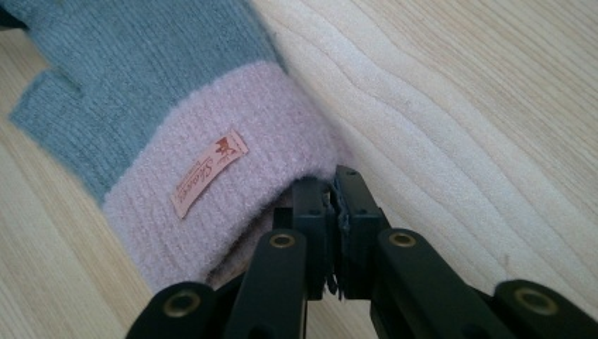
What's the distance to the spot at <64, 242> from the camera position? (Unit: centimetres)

13.6

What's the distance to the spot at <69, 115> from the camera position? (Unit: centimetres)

12.4

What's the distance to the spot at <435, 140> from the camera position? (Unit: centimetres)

13.2

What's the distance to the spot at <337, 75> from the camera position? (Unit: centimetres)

14.1

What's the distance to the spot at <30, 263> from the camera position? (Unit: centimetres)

13.6

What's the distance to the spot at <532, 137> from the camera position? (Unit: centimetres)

13.0

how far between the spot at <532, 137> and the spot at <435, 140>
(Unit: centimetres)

4.1

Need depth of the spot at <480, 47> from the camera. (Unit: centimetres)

13.8

